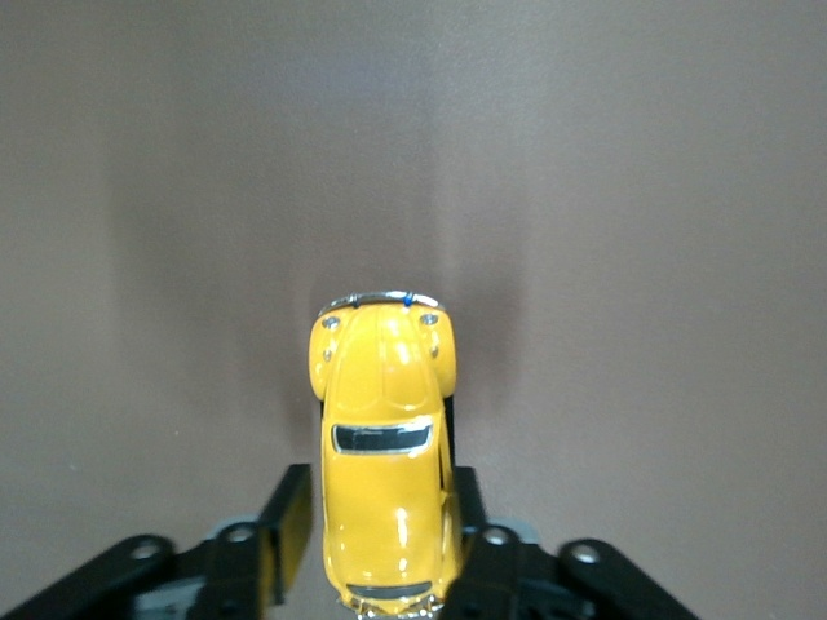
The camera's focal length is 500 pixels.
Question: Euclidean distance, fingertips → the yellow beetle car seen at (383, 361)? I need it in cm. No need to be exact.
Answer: 5

